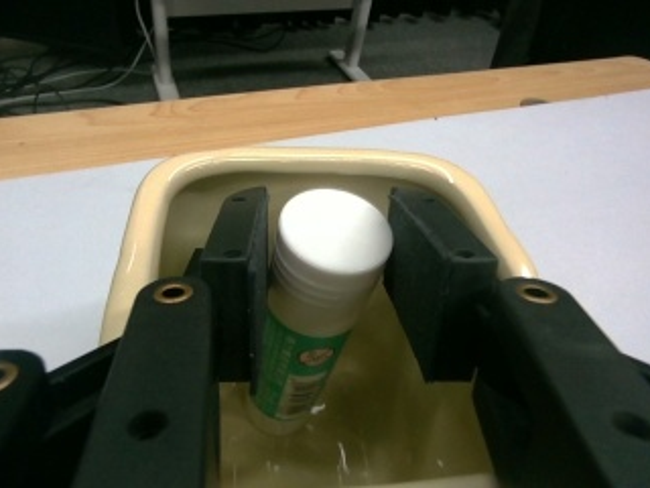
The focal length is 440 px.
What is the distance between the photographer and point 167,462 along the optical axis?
1.83 inches

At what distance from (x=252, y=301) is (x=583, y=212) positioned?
280 mm

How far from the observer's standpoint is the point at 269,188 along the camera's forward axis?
9.5 cm

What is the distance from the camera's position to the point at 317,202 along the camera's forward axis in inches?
3.64

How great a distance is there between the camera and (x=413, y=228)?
0.087 meters

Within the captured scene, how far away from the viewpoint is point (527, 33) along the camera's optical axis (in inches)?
52.02

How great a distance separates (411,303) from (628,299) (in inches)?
8.27

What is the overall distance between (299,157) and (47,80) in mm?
1768

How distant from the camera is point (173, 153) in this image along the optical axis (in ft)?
0.967

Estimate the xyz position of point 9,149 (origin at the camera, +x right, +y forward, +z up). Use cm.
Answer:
(-20.7, 27.3, 6.2)

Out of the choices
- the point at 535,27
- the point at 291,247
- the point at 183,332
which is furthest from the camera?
the point at 535,27

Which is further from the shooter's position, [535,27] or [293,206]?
[535,27]

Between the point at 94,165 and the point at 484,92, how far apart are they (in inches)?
14.01

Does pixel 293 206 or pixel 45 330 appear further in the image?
pixel 45 330

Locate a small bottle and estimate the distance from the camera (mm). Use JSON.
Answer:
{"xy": [303, 340], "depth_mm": 103}

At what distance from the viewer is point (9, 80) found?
142.7 cm

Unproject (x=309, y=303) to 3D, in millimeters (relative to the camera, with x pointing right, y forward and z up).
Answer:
(-3, 94, -13)

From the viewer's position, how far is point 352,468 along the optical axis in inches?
6.04
